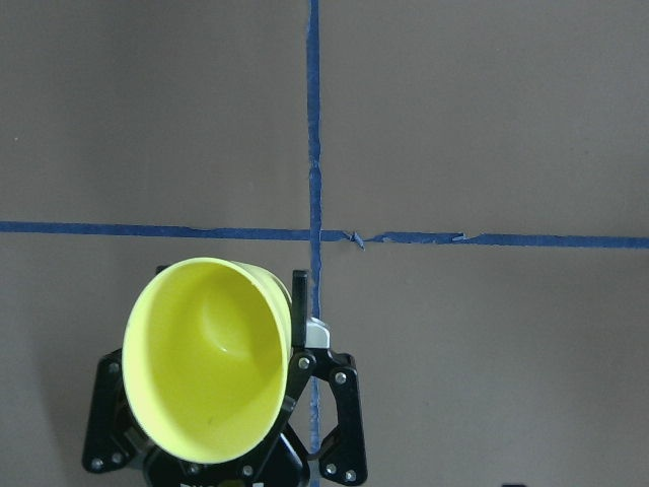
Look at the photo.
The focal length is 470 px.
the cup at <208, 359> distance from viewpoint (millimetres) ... 248
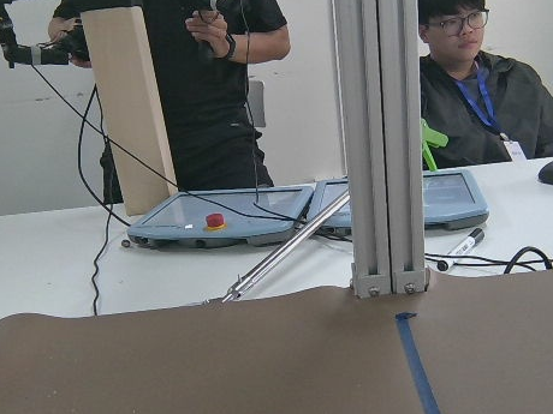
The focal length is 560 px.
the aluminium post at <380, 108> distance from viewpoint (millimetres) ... 446
